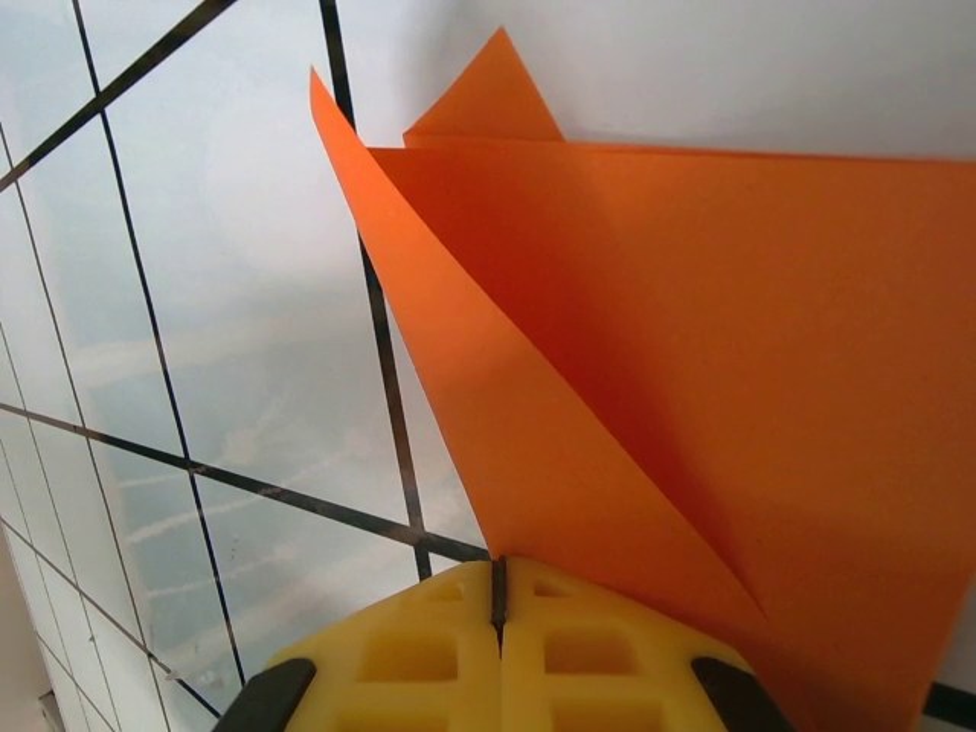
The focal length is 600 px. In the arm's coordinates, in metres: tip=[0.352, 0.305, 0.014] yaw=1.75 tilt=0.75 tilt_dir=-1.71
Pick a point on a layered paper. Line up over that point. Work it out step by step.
Layered paper: at (687, 334)
Where the gripper would land: (512, 586)
Error right in the picture ~ 0.025 m
Error up in the picture ~ 0.043 m
Picture right, in the arm's axes = (cos(yaw), sin(yaw)) = (cos(1.75), sin(1.75)) = (-0.178, 0.984)
Picture up, in the arm's axes = (-sin(yaw), cos(yaw)) = (-0.984, -0.178)
Move = error right * picture right + error up * picture up = 0.025 * (-0.178, 0.984) + 0.043 * (-0.984, -0.178) = (-0.047, 0.017) m
Goal = tip + move = (0.352, 0.305) + (-0.047, 0.017) = (0.305, 0.322) m
Length of the move = sqrt((-0.047)**2 + 0.017**2) = 0.050 m
Lined up before moving (within 0.02 m)? 0.050 >= 0.02, so no
